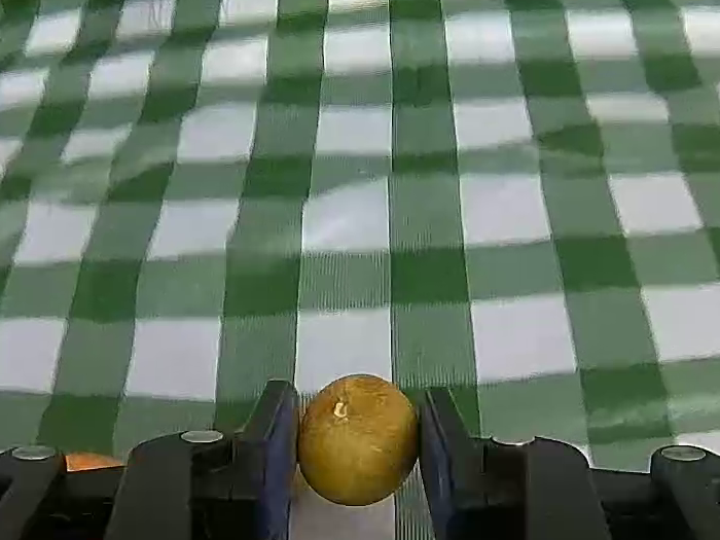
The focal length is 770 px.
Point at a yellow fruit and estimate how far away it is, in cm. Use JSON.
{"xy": [357, 436], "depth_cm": 12.9}
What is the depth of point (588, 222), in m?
0.283
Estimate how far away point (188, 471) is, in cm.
8.9
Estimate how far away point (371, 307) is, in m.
0.269
